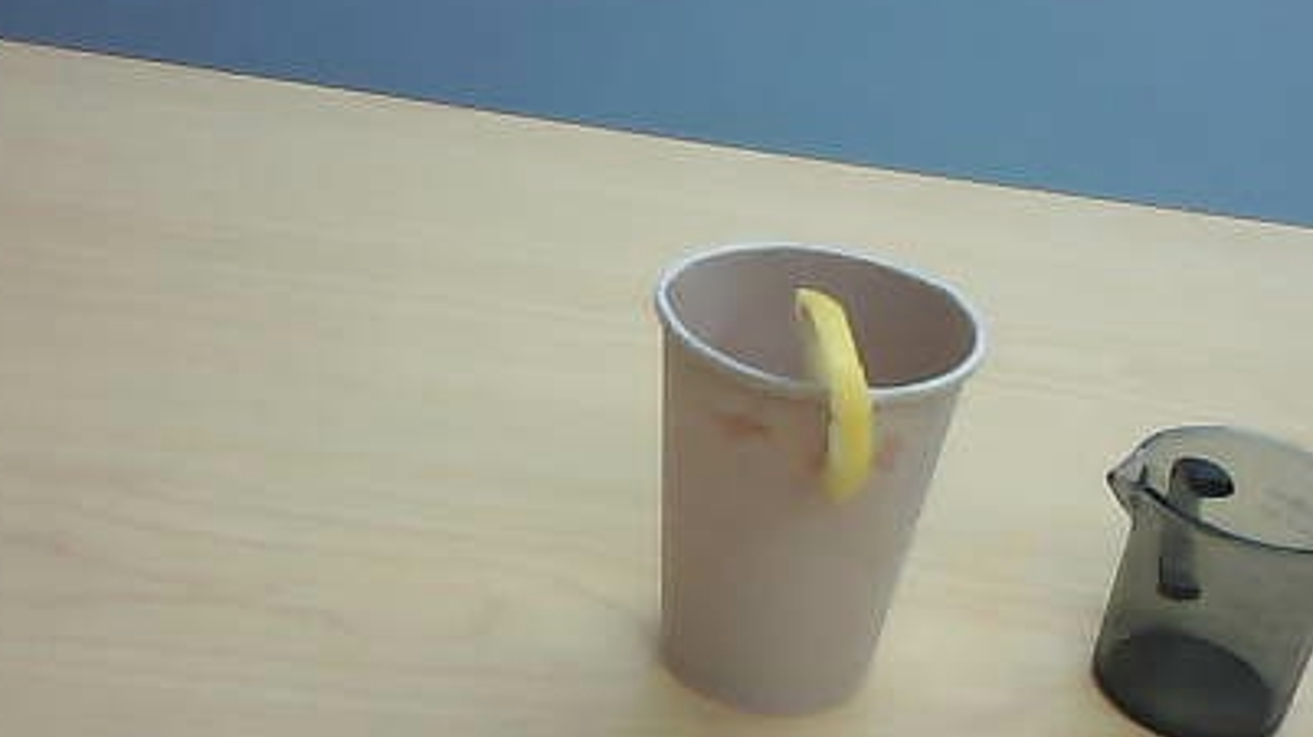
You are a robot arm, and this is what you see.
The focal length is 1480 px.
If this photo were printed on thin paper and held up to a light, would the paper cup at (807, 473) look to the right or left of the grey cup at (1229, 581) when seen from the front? Left.
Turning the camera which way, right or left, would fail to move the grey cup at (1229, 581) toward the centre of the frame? Left.
